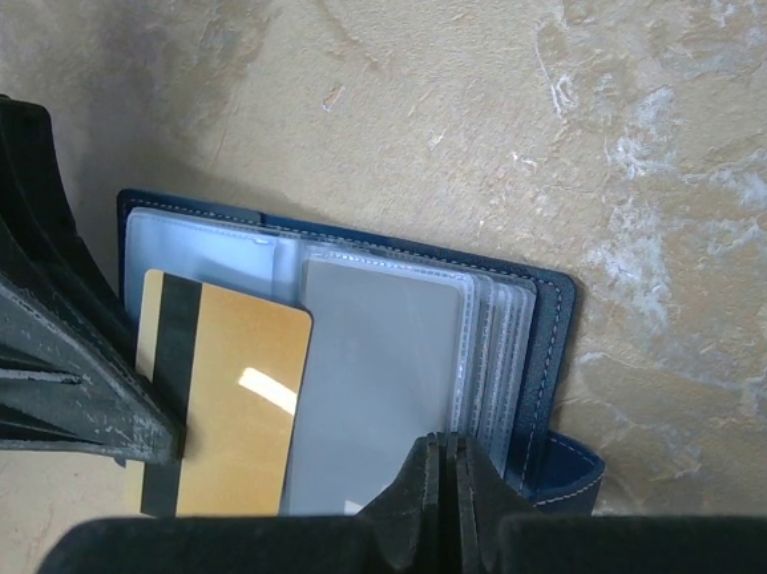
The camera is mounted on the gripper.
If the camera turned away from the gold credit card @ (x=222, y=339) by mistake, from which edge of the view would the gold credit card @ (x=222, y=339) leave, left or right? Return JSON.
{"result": "left"}

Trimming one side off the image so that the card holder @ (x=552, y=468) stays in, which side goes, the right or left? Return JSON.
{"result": "left"}

